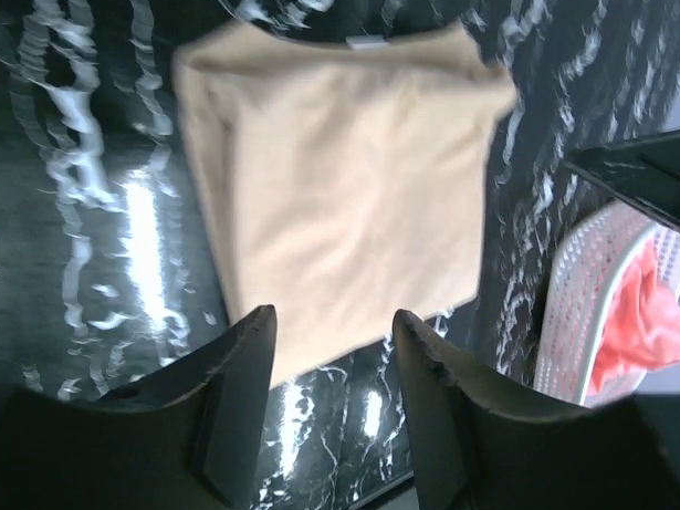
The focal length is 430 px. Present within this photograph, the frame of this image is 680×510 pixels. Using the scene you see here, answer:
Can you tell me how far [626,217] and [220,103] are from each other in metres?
0.51

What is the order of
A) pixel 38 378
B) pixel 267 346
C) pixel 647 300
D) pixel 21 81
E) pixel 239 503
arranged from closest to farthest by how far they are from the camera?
pixel 239 503 → pixel 267 346 → pixel 21 81 → pixel 38 378 → pixel 647 300

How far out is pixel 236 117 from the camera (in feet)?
0.73

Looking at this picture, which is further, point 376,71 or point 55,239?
point 376,71

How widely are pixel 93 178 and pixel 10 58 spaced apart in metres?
0.06

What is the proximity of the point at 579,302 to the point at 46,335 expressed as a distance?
53.3 cm

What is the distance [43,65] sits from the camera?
0.20 meters

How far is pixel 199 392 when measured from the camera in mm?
74

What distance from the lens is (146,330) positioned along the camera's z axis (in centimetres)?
27.1

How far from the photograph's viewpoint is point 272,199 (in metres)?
0.25

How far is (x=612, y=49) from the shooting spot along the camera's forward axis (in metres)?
0.45

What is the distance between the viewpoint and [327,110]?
0.832 ft

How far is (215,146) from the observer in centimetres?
23.6

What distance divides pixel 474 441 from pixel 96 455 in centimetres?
4.9

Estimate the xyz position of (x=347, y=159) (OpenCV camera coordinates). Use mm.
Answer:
(5, -60, 273)

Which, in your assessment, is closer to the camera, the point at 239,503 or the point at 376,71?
the point at 239,503

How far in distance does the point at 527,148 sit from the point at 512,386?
15.90 inches

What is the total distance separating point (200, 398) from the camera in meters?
0.07

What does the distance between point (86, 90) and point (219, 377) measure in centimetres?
19.0

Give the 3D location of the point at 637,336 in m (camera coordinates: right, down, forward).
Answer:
(0.455, 0.125, 0.650)

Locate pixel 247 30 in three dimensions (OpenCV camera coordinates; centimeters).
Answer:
(-5.1, -12.4, 23.8)

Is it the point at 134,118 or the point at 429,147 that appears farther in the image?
the point at 429,147

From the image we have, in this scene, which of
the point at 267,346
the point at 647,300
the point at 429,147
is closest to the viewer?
the point at 267,346
